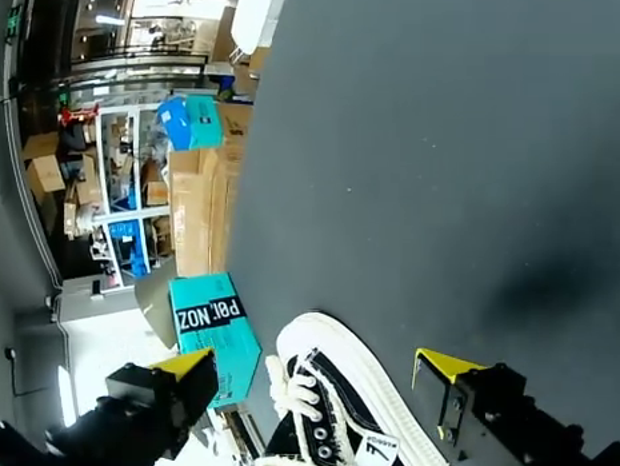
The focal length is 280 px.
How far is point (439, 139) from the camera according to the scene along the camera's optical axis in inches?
6.63

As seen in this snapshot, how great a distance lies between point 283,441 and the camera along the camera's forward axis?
0.19 meters

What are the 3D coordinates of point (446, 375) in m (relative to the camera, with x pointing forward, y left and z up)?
(0.073, -0.043, -0.045)

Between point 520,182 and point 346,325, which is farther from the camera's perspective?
point 346,325

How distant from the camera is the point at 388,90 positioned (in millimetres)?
197

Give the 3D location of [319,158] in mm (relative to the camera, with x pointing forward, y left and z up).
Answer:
(288, -10, 79)

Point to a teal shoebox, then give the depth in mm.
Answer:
(211, 319), 529 mm

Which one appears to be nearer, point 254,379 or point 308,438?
point 308,438

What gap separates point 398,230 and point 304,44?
0.25 meters

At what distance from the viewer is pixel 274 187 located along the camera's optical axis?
0.39m

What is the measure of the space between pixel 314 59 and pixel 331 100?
6.8 centimetres

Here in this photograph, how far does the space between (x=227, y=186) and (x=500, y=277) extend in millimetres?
826

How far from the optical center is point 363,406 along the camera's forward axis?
20.8 cm

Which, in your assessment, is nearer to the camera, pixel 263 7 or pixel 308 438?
pixel 308 438

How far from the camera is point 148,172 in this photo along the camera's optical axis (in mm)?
2305

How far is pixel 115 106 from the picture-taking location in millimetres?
1761

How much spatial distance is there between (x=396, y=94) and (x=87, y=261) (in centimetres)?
409.3

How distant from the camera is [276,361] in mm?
266
